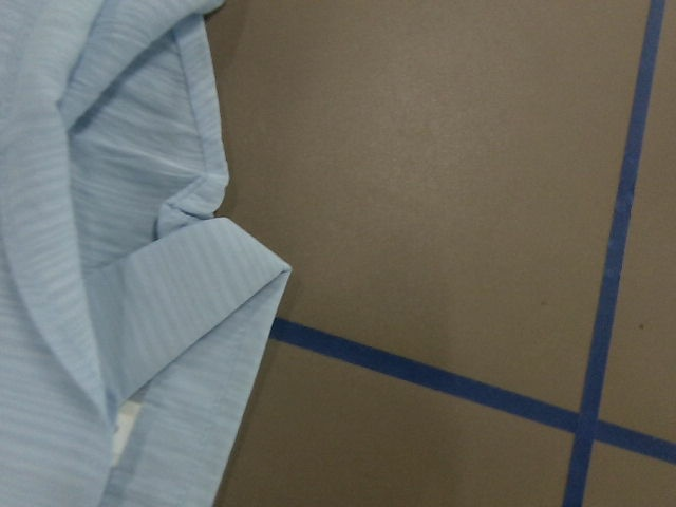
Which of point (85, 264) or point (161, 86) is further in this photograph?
point (161, 86)

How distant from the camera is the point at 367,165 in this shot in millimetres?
239

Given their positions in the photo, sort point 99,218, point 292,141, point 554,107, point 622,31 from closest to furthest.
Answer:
point 99,218 < point 292,141 < point 554,107 < point 622,31

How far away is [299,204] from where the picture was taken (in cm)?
23.0

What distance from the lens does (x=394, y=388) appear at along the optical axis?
21.9 cm

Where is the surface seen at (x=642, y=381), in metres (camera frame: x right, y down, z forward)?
(0.152, 0.065, 0.244)

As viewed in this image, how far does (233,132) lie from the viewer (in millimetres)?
232

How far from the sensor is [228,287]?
0.21 meters

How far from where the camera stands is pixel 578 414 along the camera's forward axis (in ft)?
0.77

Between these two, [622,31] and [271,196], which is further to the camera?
[622,31]

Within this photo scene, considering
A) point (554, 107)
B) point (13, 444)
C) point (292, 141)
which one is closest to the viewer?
point (13, 444)

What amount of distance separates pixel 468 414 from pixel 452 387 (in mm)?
14

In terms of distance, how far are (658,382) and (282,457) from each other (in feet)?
0.62

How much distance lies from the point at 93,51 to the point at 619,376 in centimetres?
29.5

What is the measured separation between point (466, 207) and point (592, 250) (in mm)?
72

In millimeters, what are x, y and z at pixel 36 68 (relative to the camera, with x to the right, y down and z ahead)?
(-132, -80, 212)

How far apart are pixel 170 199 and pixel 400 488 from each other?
0.16m

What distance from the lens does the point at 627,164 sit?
0.27 meters

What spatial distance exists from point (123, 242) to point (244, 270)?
0.05 m

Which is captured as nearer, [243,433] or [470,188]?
[243,433]

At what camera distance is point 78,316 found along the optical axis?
19.9 cm

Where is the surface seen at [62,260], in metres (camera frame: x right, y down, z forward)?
(-0.114, 0.003, 0.201)

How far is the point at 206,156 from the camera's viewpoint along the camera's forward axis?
22.6cm
